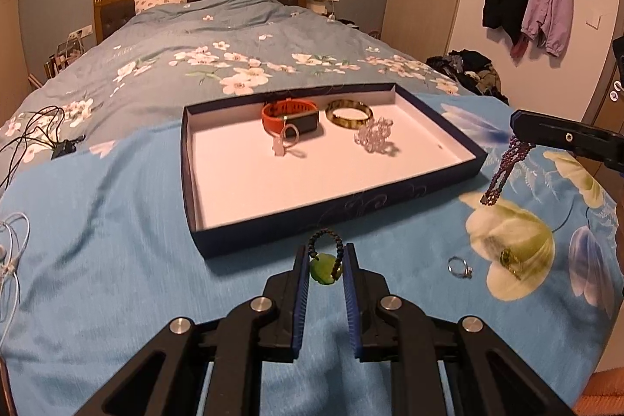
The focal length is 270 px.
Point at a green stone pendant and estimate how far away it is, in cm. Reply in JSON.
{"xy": [322, 265], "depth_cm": 12.2}
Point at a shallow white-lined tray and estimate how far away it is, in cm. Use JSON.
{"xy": [240, 181], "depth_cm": 23.2}
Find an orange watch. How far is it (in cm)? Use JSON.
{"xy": [303, 116], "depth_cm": 28.0}
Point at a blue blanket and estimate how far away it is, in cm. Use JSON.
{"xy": [110, 265], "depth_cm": 14.8}
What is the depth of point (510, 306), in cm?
15.9
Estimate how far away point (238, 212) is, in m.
0.207
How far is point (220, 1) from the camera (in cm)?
142.4
